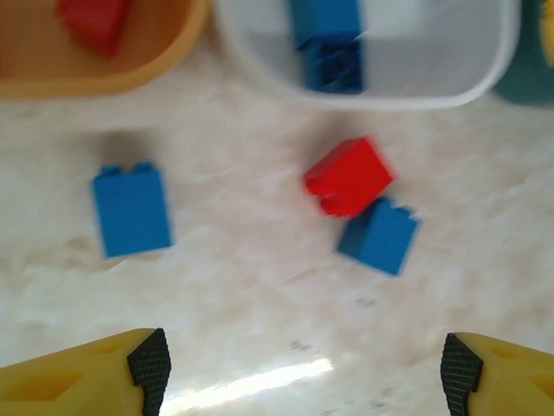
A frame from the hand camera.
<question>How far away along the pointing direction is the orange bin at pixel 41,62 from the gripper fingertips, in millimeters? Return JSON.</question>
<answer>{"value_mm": 132}</answer>
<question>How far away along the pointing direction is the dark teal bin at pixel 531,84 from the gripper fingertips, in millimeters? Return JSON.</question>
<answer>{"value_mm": 183}</answer>
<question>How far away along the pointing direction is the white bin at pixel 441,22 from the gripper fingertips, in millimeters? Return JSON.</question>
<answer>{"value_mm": 212}</answer>
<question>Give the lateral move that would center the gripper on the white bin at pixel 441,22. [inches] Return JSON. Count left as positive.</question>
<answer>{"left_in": -3.5}</answer>
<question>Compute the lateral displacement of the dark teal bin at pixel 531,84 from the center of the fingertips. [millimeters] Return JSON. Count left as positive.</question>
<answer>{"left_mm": -140}</answer>
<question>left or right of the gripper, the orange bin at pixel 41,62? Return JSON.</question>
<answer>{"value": "left"}</answer>
